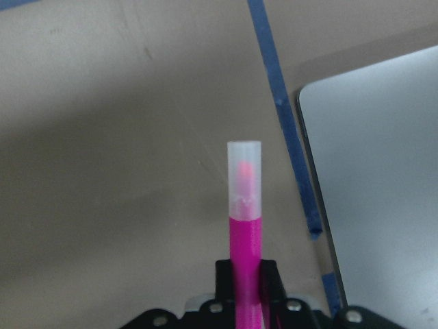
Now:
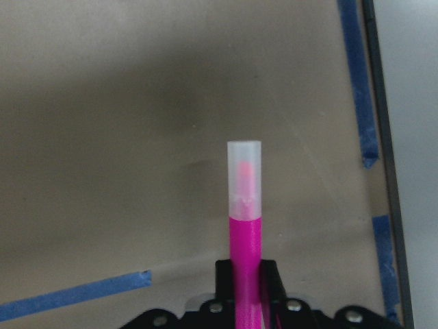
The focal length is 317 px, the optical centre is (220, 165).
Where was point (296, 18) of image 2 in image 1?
[249, 135]
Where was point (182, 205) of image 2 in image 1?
[171, 283]
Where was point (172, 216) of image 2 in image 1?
[163, 292]
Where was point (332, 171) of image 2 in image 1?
[287, 245]
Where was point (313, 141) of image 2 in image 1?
[270, 224]
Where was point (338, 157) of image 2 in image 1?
[291, 234]
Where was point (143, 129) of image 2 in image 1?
[136, 229]
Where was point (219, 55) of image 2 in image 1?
[191, 168]
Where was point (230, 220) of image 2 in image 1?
moved
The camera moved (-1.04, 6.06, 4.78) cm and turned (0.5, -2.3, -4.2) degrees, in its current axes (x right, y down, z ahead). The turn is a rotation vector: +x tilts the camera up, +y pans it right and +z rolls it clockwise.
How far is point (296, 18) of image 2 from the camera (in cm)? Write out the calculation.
Match in image 1: (249, 135)
Lens distortion: small
Without the rotation = (249, 135) rotated by (-0.5, 2.3, 4.2) degrees = (264, 140)
Parallax in y = 140 − 18 = 122 px
Pixels from centre = 140 − 165 = -25 px
Depth = (focal length × move down − pixels from centre × move ahead) ÷ parallax = (317 × 6.06 − (-25) × 4.78) ÷ 122 = (1921.02 − (-119.5)) ÷ 122 = 2040.52 ÷ 122 = 16.7 cm
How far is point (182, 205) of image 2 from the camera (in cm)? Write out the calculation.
Match in image 1: (171, 283)
Lens distortion: small
Without the rotation = (171, 283) rotated by (-0.5, 2.3, 4.2) degrees = (175, 282)
Parallax in y = 282 − 205 = 77 px
Pixels from centre = 282 − 165 = 117 px
Depth = (focal length × move down − pixels from centre × move ahead) ÷ parallax = (317 × 6.06 − 117 × 4.78) ÷ 77 = (1921.02 − 559.26) ÷ 77 = 1361.76 ÷ 77 = 17.7 cm
